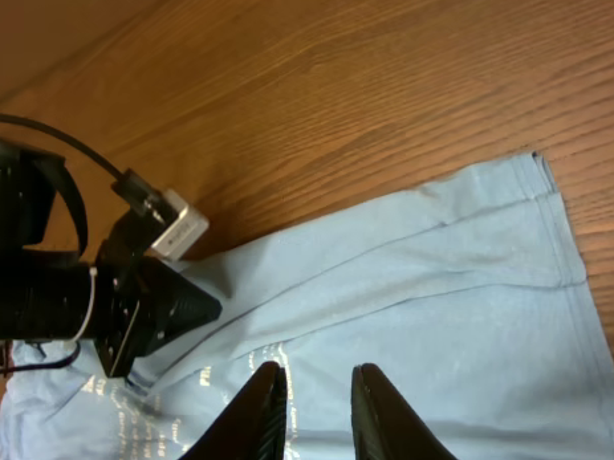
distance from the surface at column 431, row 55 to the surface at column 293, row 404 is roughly 32.1 centimetres
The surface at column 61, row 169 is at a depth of 26.9 centimetres.
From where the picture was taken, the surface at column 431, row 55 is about 35.1 centimetres away.
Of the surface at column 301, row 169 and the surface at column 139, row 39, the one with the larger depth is the surface at column 139, row 39.
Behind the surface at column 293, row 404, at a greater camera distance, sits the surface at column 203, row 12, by 10.9 centimetres.
